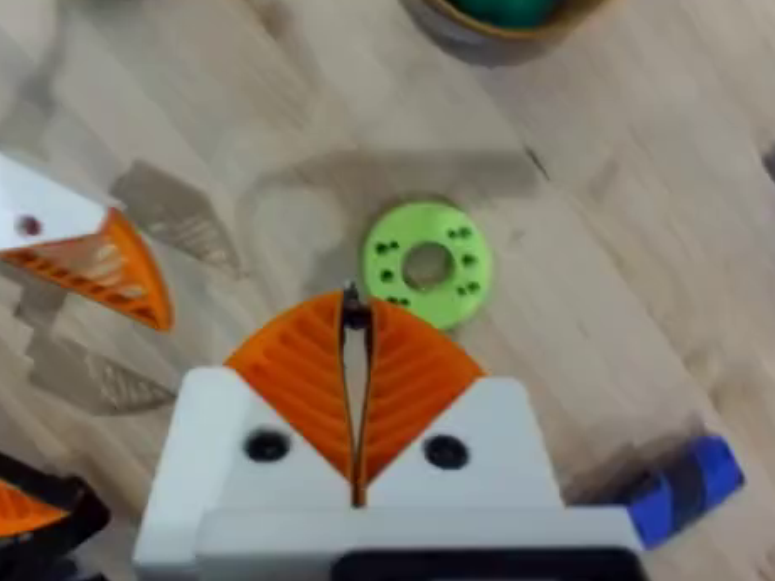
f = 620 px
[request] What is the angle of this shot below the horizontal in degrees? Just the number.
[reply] 76
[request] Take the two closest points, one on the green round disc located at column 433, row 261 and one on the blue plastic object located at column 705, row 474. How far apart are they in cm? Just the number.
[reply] 17.5
